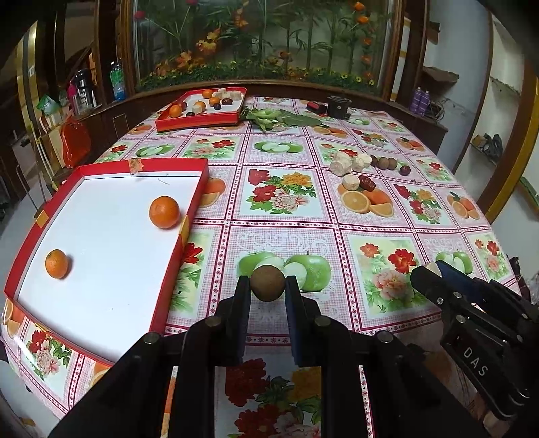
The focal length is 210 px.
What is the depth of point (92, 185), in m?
0.254
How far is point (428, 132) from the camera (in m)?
1.084
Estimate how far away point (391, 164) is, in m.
0.326
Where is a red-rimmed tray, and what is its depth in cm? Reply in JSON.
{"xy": [111, 298], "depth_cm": 14.4}
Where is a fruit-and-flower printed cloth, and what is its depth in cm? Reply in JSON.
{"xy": [274, 204], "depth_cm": 24.7}
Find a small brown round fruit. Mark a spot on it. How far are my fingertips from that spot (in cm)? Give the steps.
Where the fingertips would meet: pixel (266, 282), depth ~ 13.1 cm
Small brown round fruit: pixel (266, 279), depth ~ 11.1 cm
Ahead = object depth - fingertip depth = 11.1 - 13.1 = -2.0 cm
Right of the fingertips ~ 0.0 cm
Down from the fingertips ~ -0.7 cm
Distance = sqrt(ahead**2 + right**2 + down**2) = sqrt((-2.0)**2 + 0.0**2 + (-0.7)**2) = 2.1 cm
